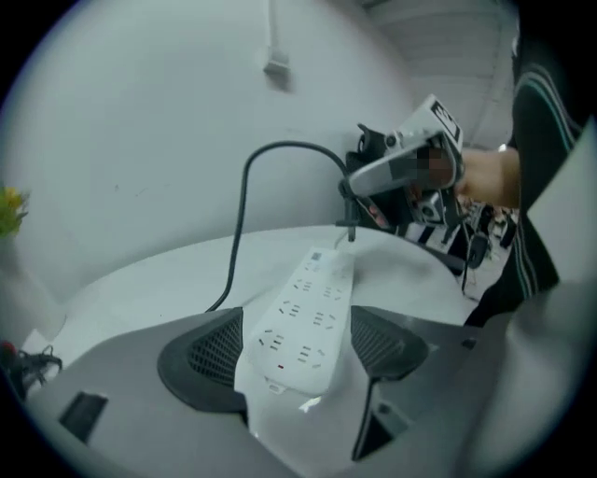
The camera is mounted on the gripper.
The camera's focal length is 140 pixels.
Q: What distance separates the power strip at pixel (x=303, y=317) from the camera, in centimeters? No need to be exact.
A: 15 cm
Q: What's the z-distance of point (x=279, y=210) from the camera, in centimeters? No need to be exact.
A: 53 cm
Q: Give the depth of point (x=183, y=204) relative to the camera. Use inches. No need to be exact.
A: 13 in
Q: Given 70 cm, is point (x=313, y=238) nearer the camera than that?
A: yep
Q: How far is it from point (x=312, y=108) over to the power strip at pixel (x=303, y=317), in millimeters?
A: 690 mm
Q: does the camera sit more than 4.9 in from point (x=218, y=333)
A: nope
